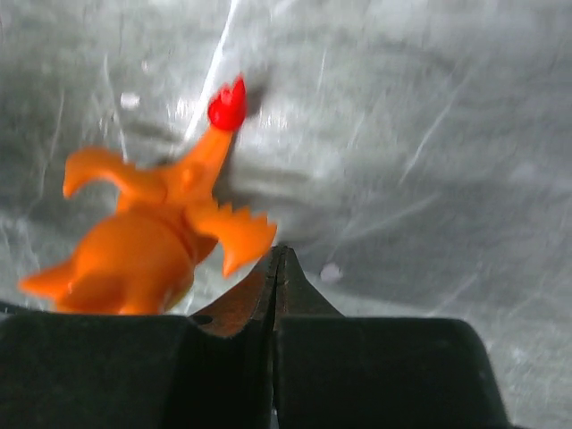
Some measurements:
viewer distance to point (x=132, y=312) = 10.0 centimeters
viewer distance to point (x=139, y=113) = 13.4 centimeters
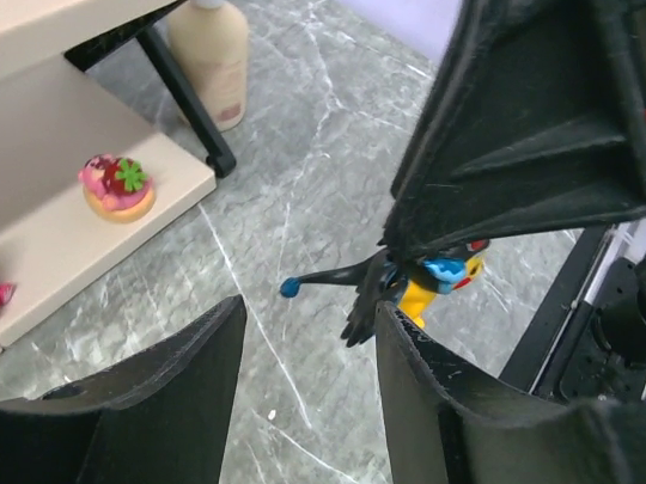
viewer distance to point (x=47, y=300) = 36.6 centimeters
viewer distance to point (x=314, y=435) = 36.7 centimeters
